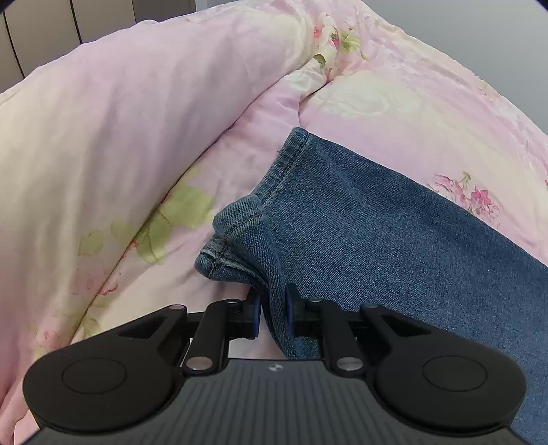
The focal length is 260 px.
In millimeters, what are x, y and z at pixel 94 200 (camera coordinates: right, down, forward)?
(-117, -19, 135)

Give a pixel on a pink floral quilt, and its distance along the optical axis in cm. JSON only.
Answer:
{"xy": [144, 130], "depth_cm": 15.6}

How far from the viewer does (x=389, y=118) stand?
28.5 cm

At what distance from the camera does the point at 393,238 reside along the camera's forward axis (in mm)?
191

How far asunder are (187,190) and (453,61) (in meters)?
0.721

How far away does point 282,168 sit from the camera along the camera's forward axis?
0.202 metres

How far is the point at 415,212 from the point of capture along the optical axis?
0.655ft

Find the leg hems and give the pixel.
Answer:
(240, 213)

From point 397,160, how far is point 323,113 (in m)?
0.105

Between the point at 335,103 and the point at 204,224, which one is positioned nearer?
the point at 204,224

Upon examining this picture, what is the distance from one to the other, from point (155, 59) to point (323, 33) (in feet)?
1.036

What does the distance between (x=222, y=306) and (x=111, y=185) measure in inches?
4.56

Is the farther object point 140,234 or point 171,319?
point 140,234

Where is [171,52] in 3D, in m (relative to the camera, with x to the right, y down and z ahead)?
(-0.092, -0.157, 0.173)

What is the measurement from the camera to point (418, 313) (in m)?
0.164

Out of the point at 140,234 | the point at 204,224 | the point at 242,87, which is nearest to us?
the point at 140,234

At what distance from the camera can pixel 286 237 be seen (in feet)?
0.611

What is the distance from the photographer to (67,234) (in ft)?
0.392

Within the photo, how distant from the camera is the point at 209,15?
0.242 metres
